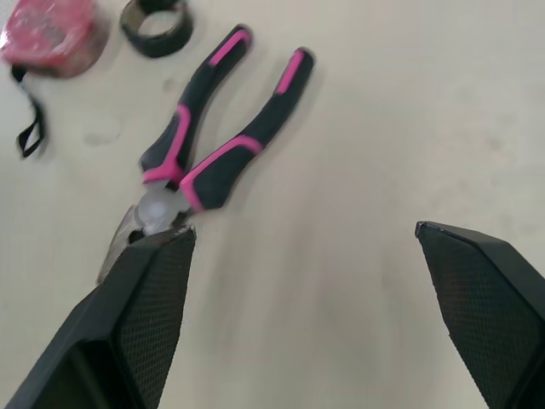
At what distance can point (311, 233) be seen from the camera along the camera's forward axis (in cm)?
15.3

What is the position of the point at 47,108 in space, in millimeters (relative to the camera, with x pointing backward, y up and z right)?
(-203, 59, -139)

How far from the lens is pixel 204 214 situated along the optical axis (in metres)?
0.164

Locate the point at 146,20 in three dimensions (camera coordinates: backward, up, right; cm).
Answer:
(-21.3, 11.8, -8.2)

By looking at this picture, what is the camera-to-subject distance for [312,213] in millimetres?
156

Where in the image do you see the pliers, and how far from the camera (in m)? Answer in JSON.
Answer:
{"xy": [203, 162], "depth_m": 0.160}

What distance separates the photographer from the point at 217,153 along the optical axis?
16.0cm

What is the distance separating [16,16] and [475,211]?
0.288 metres

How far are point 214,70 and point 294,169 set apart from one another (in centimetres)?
7.0

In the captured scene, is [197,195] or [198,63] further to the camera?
[198,63]

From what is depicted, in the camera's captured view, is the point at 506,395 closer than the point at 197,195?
Yes

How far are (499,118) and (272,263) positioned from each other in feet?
0.422

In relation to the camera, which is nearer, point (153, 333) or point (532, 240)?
point (153, 333)

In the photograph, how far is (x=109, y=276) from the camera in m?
0.066

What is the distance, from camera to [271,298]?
0.483ft

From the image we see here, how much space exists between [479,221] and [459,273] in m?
0.079

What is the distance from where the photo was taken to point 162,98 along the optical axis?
19.2cm

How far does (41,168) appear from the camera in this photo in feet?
0.621
